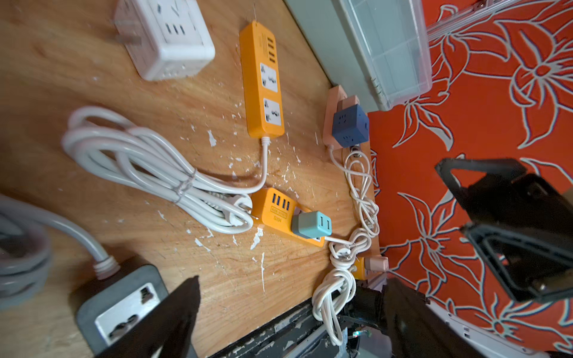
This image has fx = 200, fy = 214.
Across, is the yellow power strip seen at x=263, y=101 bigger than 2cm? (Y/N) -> Y.
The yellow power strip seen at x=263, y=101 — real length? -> 15.9cm.
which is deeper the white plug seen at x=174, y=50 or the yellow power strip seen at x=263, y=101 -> The yellow power strip.
